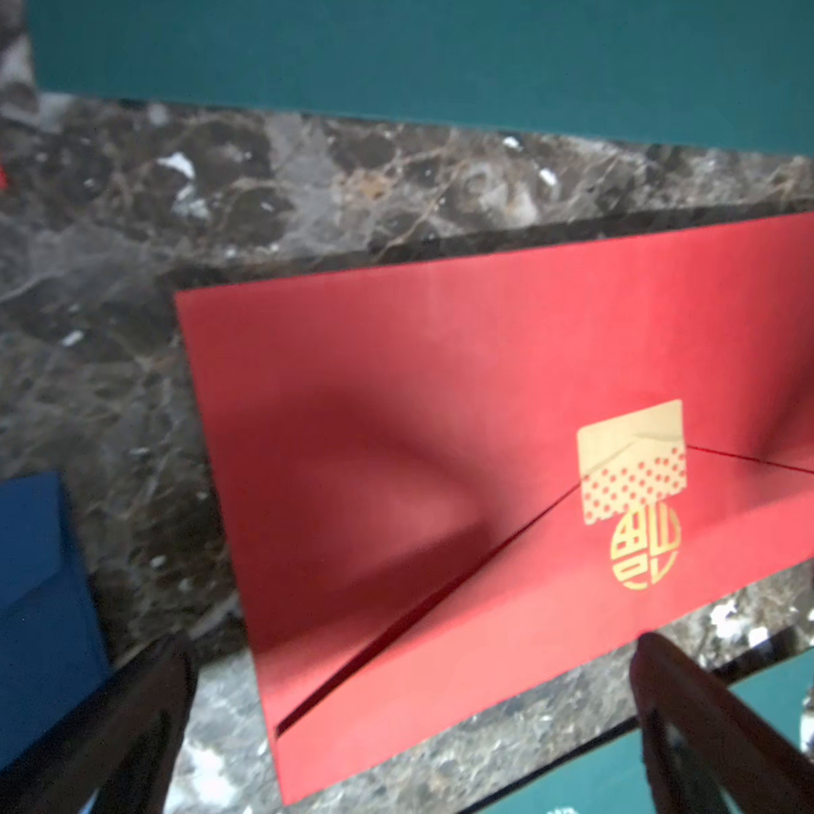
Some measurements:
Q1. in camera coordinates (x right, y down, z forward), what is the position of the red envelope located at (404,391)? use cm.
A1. (0.1, -0.1, 10.1)

